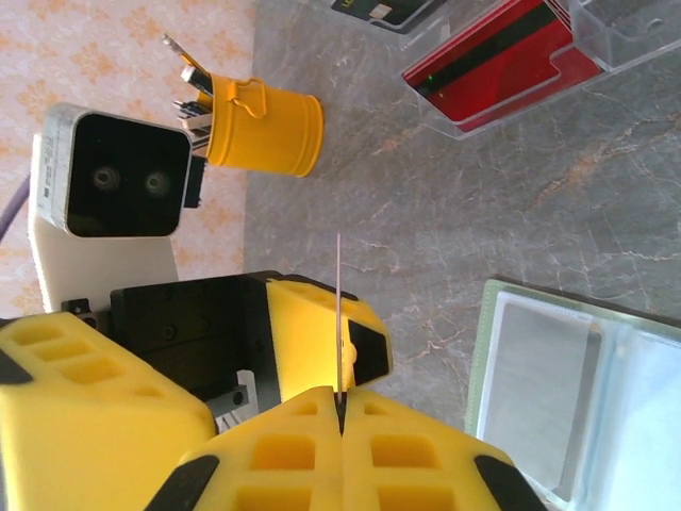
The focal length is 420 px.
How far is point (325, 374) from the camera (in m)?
0.152
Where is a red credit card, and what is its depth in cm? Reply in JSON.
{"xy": [518, 50], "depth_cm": 20.0}
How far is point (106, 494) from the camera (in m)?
0.076
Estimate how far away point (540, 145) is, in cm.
22.4
